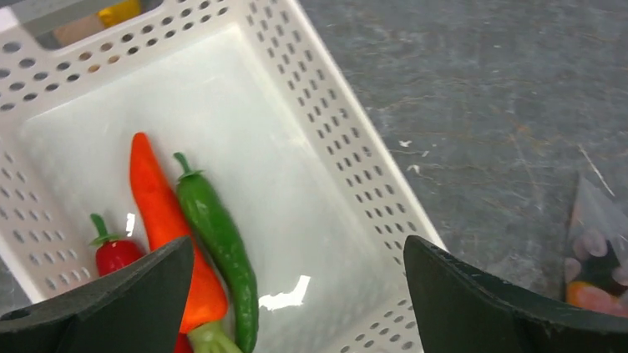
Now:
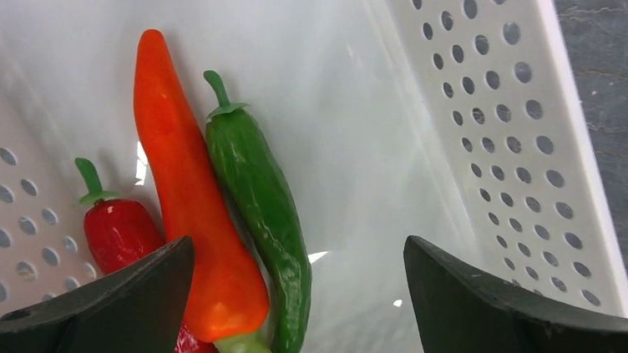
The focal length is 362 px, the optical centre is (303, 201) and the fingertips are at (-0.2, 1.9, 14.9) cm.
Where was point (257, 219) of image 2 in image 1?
[213, 241]
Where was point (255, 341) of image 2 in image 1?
[219, 331]
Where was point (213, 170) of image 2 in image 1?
[182, 214]
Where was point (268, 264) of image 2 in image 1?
[224, 274]
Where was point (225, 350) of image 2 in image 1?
[197, 338]
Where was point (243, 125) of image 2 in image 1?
[200, 182]
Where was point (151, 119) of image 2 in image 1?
[141, 184]
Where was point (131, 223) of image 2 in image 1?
[128, 254]
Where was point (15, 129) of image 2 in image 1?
[49, 200]
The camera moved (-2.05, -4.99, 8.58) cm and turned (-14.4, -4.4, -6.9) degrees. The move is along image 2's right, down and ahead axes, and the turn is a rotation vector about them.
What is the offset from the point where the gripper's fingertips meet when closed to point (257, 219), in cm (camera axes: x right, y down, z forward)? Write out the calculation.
Match in image 1: (213, 241)
Lens distortion: small
Without the rotation = (213, 241) rotated by (14.4, 4.4, 6.9) degrees = (243, 140)
Parallax in y = 140 - 219 = -79 px
Pixels from centre = 140 - 201 = -61 px
Depth = (focal length * move down - pixels from centre * move ahead) / parallax = (362 * (-4.99) - (-61) * 8.58) / (-79) = (-1806.38 - (-523.38)) / (-79) = -1283 / (-79) = 16.2 cm
Right of the camera = (x - centre x) * depth / focal length = (257 - 303) * 16.2 / 362 = -2.1 cm
Down from the camera = (y - centre y) * depth / focal length = (219 - 201) * 16.2 / 362 = 0.8 cm
Offset = (right, down, depth) - fingertips = (-2.1, 0.8, 16.2) - (-0.2, 1.9, 14.9) = (-1.9, -1.1, 1.3) cm
Between the fingers? no
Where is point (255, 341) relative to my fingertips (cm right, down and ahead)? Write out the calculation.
Match in image 1: (219, 331)
Lens distortion: small
Without the rotation = (219, 331) rotated by (14.4, 4.4, 6.9) degrees = (243, 225)
Parallax in y = 225 - 341 = -116 px
Pixels from centre = 225 - 201 = 24 px
Depth = (focal length * move down - pixels from centre * move ahead) / parallax = (362 * (-4.99) - 24 * 8.58) / (-116) = (-1806.38 - 205.92) / (-116) = -2012.3 / (-116) = 17.3 cm
Right of the camera = (x - centre x) * depth / focal length = (255 - 303) * 17.3 / 362 = -2.3 cm
Down from the camera = (y - centre y) * depth / focal length = (341 - 201) * 17.3 / 362 = 6.7 cm
Offset = (right, down, depth) - fingertips = (-2.3, 6.7, 17.3) - (-0.2, 1.9, 14.9) = (-2.1, 4.8, 2.4) cm
Between the fingers? no
